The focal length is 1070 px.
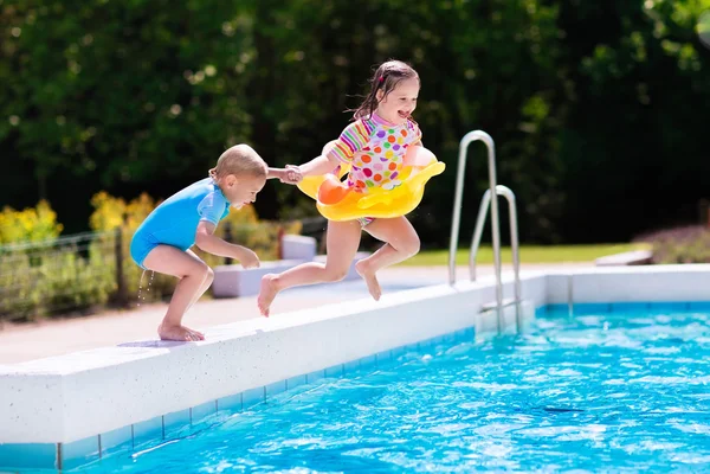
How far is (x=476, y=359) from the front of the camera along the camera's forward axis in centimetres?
765

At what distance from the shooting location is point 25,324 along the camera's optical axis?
10008 millimetres

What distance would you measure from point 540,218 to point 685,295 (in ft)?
54.8

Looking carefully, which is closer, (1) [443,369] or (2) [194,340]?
(2) [194,340]

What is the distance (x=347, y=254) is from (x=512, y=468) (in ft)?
8.12

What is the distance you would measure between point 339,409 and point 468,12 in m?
23.5

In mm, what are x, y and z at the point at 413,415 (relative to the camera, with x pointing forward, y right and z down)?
(5629, 309, 939)

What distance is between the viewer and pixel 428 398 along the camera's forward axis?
20.1 ft

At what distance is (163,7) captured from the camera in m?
25.8

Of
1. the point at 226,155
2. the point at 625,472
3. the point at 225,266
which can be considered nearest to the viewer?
the point at 625,472

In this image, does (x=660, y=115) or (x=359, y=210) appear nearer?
(x=359, y=210)

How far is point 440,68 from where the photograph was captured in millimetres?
28469

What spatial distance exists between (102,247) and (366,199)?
620 cm

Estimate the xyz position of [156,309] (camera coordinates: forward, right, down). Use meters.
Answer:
(10.86, -2.02, 0.74)

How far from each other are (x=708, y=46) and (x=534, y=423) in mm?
22694

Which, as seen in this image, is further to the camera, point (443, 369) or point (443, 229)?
point (443, 229)

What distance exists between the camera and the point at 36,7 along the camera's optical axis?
26312 millimetres

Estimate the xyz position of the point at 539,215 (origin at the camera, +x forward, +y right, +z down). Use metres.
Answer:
(27.16, 4.68, -0.56)

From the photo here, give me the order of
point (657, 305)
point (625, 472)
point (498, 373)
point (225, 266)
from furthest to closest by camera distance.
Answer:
point (225, 266) > point (657, 305) > point (498, 373) > point (625, 472)

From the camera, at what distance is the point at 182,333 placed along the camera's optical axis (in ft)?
18.5

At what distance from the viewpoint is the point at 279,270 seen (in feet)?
41.8

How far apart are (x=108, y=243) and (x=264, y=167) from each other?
685cm

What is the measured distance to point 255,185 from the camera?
5.55m
